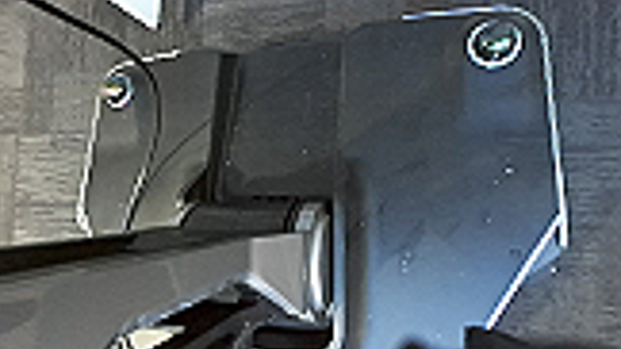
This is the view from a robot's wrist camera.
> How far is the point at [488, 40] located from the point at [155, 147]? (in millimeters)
roughly 464 millimeters
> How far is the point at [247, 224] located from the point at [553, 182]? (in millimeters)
roughly 318 millimeters
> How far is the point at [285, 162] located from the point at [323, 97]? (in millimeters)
roughly 106 millimeters
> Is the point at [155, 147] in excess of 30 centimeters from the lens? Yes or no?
yes
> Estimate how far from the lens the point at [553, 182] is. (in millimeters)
roughly 343 millimeters
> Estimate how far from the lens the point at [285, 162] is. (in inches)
roughly 18.1 inches
